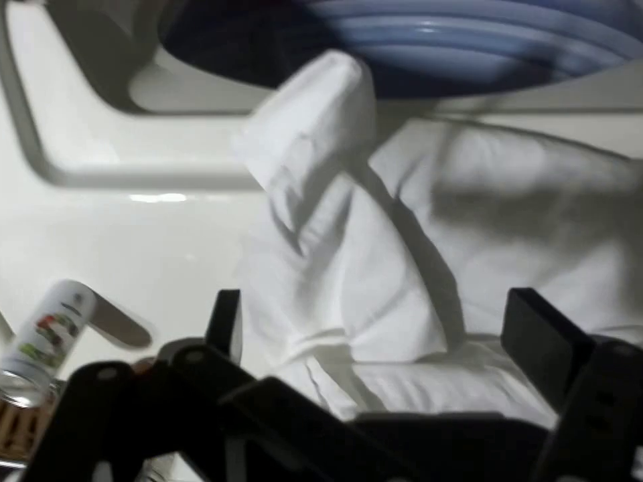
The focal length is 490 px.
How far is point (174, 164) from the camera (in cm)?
35.0
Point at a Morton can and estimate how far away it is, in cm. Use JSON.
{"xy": [23, 372], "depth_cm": 33.2}
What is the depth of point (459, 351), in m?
0.330
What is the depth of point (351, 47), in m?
0.886
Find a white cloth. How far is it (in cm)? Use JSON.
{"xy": [424, 216], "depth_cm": 32.5}
